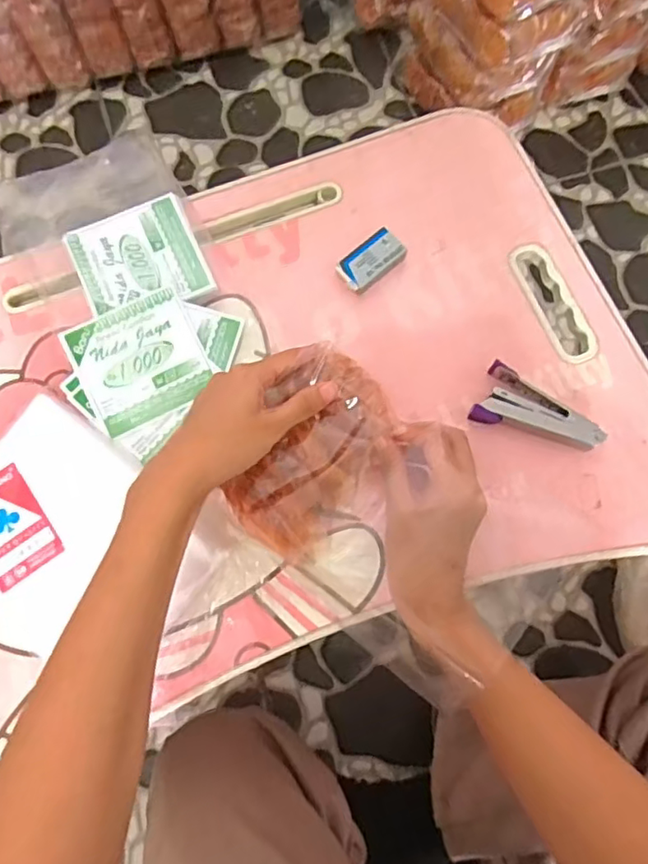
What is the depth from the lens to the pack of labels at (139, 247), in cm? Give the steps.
Edge pixels: (82, 287), (197, 241)
Actual size across the line of sight ≈ 9.7 cm
Apparent size = √((197 − 82)² + (287 − 241)²) = 124 px
Focal length ≈ 590 px
Distance from the camera = focal length × actual size ÷ apparent size = 590 × 9.7 ÷ 124 = 46.2 cm
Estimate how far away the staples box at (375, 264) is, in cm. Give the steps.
Edge pixels: (345, 282), (398, 239)
Actual size across the line of sight ≈ 5.4 cm
Apparent size = √((398 − 345)² + (282 − 239)²) = 68 px
Distance from the camera = focal length × actual size ÷ apparent size = 590 × 5.4 ÷ 68 = 46.9 cm
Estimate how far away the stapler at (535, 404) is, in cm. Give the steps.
Edge pixels: (490, 392), (602, 443)
Actual size across the line of sight ≈ 8.9 cm
Apparent size = √((602 − 490)² + (443 − 392)²) = 123 px
Distance from the camera = focal length × actual size ÷ apparent size = 590 × 8.9 ÷ 123 = 42.7 cm
